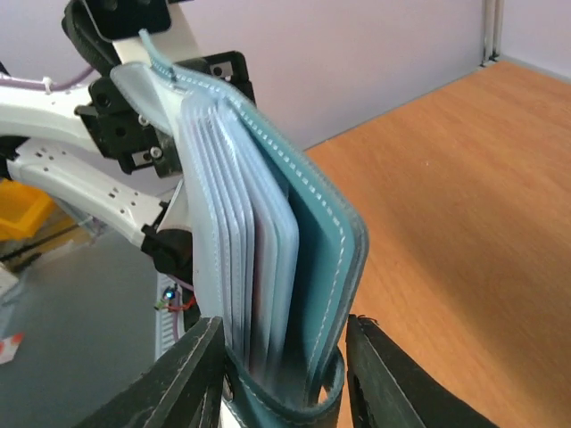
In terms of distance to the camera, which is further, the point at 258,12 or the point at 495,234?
the point at 258,12

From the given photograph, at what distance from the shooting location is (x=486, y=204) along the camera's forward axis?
0.512 meters

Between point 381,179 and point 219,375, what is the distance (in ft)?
1.936

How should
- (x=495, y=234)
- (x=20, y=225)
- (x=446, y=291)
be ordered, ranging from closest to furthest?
(x=446, y=291) → (x=495, y=234) → (x=20, y=225)

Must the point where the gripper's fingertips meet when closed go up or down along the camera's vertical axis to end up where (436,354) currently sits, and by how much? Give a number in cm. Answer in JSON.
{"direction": "down", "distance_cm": 12.8}

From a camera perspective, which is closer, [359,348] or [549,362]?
[359,348]

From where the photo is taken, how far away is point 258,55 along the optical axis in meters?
0.696

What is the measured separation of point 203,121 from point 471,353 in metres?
0.407

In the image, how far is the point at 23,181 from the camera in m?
0.452

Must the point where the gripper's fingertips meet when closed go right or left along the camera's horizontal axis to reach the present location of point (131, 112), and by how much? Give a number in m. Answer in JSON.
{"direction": "left", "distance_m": 0.095}

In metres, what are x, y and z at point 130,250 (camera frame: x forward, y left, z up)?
(0.724, 0.315, -0.080)

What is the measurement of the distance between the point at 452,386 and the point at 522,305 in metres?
0.128

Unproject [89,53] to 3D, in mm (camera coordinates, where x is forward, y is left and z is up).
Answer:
(271, 151, 123)

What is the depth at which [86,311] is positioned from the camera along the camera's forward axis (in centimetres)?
63.6

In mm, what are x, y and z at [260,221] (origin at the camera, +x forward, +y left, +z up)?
(88, 6, -3)

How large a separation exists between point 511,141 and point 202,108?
2.086 ft

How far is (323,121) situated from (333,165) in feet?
0.545

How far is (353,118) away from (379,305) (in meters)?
0.511

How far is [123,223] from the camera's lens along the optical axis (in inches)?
18.53

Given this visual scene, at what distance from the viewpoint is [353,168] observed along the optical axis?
2.201 feet

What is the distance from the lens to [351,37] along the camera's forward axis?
72.2 centimetres

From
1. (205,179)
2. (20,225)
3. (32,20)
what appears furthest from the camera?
(20,225)

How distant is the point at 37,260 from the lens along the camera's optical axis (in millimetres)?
815

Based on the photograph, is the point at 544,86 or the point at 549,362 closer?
the point at 549,362

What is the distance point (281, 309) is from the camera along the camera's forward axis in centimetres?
9.4

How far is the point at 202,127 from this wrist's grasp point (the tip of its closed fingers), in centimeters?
6.2

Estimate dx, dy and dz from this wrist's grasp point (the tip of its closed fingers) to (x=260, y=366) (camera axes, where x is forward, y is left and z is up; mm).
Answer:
(5, 7, -11)
